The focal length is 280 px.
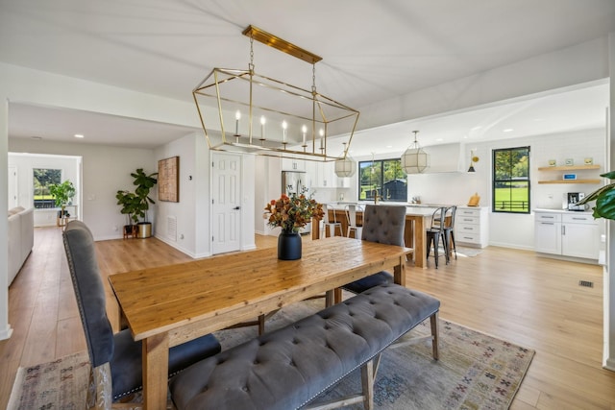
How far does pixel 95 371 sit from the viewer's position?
1.16 meters

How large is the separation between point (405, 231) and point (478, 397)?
344cm

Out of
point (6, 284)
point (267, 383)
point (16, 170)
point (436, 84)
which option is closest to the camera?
point (267, 383)

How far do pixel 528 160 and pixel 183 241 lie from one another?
24.6 ft

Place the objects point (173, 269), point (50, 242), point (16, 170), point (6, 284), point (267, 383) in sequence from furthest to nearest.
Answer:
point (16, 170)
point (50, 242)
point (6, 284)
point (173, 269)
point (267, 383)

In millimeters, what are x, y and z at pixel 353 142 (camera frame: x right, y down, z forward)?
(1060, -1450, 6516)

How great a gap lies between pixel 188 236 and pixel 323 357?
15.5ft

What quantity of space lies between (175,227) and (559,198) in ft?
26.0

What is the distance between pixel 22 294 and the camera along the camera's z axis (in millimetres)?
3391

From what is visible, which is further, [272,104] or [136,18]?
[272,104]

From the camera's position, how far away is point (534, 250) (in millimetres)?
5543

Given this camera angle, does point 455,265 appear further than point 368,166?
No

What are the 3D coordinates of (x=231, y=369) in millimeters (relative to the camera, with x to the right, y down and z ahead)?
(-340, 732, 1250)

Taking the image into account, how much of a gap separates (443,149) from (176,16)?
6414 mm

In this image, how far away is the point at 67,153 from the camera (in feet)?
21.4

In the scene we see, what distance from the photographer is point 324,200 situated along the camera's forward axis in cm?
906

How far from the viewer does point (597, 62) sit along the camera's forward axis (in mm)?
2338

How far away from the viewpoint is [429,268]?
4590mm

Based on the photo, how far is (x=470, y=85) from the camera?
304 cm

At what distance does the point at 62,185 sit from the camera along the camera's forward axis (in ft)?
28.9

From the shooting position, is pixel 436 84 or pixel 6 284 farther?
pixel 436 84

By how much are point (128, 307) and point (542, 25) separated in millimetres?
3321

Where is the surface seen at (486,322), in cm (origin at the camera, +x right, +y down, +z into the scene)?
(175, 114, 273)
